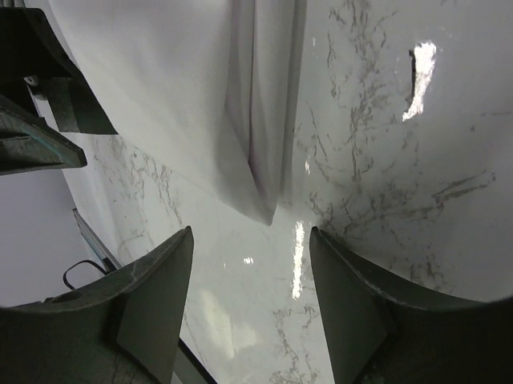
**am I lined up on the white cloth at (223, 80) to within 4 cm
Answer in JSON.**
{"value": false}

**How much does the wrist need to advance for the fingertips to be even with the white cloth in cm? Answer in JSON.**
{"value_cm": 3.3}

